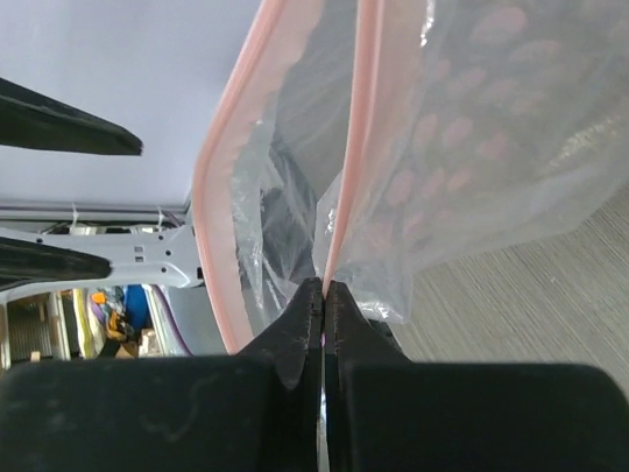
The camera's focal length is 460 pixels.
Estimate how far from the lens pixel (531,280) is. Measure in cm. Around 36.0 centimetres.
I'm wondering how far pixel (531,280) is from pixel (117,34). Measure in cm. Roughly 59.1 centimetres.
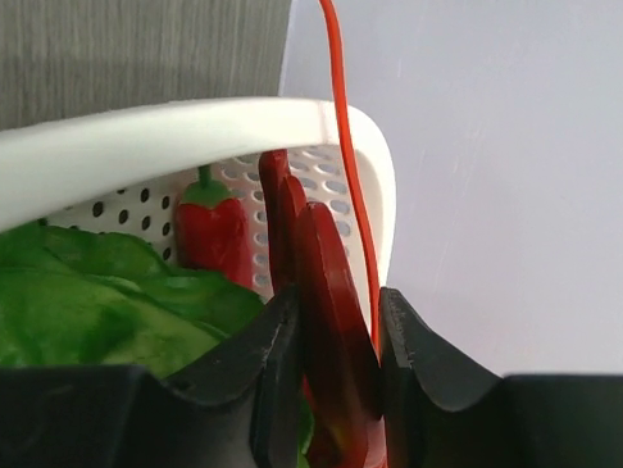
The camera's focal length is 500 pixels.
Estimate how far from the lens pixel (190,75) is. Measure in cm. Around 21.0 centimetres.
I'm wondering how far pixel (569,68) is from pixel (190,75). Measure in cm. Roughly 15.5 centimetres.
